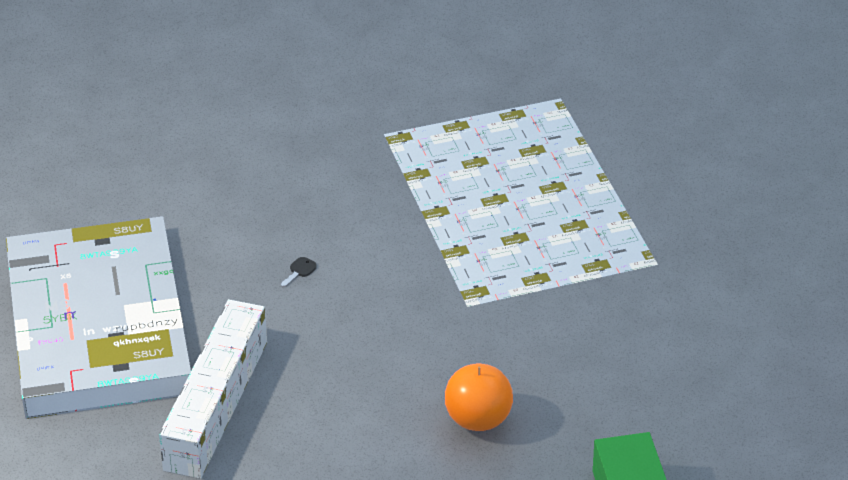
the key at (300, 269) z-depth ... 2.47 m.
the box at (213, 389)/point (469, 101) farther from lens ... Point (469, 101).
point-to-point distance the key at (300, 269)–the book at (96, 317) ... 0.23 m.
